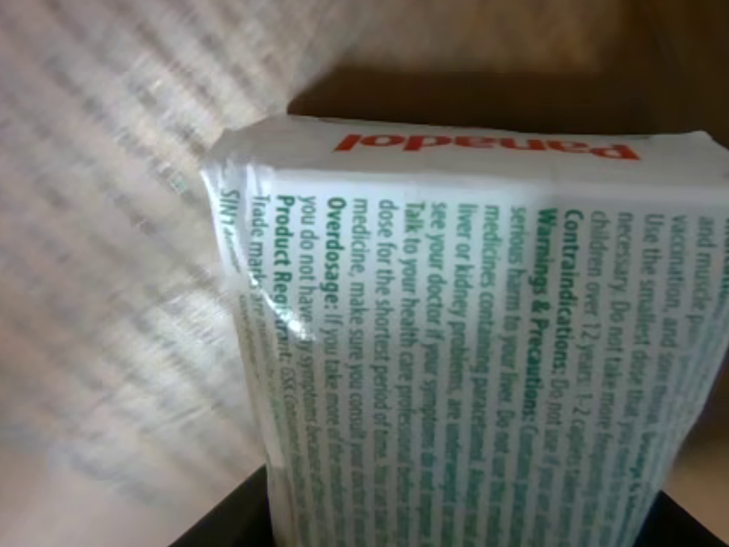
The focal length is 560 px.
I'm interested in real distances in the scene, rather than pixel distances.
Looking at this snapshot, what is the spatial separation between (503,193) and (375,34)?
3.1 centimetres

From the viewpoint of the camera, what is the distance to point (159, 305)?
85 mm

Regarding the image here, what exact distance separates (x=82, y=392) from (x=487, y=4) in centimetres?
8.4

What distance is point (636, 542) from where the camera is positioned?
61 millimetres

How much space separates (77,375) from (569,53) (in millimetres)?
86

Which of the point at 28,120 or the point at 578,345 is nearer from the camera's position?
the point at 578,345

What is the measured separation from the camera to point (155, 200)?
77 mm

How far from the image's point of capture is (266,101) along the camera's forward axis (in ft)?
0.227

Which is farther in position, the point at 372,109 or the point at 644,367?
the point at 372,109

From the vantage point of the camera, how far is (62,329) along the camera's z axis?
0.291ft

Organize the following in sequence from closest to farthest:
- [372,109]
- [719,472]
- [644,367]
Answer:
[644,367] < [372,109] < [719,472]

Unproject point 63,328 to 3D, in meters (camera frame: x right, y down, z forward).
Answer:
(-0.045, 0.008, 0.089)

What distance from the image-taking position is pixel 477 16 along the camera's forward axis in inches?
2.43

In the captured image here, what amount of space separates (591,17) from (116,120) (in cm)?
5.9

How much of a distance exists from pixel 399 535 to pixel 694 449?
0.060 m

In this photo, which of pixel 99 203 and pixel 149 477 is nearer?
pixel 99 203

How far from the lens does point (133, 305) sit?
8.6 cm

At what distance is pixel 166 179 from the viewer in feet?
0.248

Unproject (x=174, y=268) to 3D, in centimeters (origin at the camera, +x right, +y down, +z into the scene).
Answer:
(-2.6, -0.1, 8.2)

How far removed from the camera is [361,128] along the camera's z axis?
0.062m

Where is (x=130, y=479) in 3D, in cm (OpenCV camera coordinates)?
(-4.1, 3.7, 10.4)

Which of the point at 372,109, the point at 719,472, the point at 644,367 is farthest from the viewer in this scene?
the point at 719,472

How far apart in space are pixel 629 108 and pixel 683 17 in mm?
11
